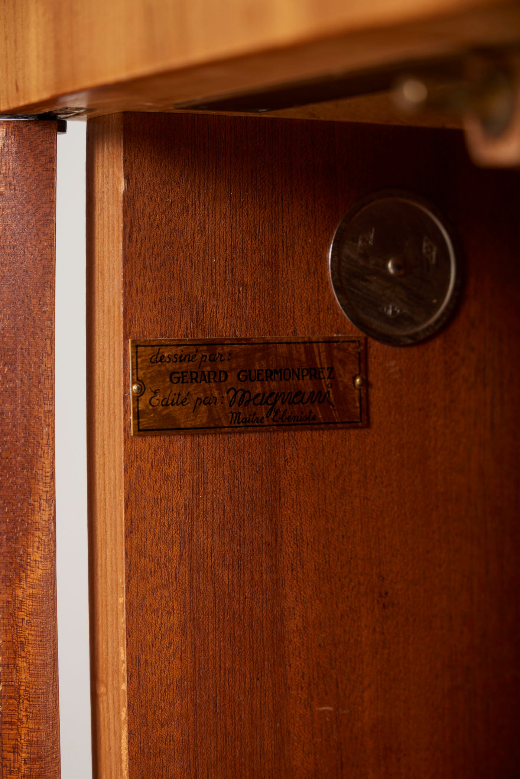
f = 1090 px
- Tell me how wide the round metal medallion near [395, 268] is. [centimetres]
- 3.6 cm.
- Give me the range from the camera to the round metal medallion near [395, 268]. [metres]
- 0.253 m.
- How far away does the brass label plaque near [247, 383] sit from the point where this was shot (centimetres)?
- 24.7 cm.
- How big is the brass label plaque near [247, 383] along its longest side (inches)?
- 2.1 in.
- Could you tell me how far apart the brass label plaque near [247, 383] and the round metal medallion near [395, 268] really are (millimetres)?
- 44 mm.
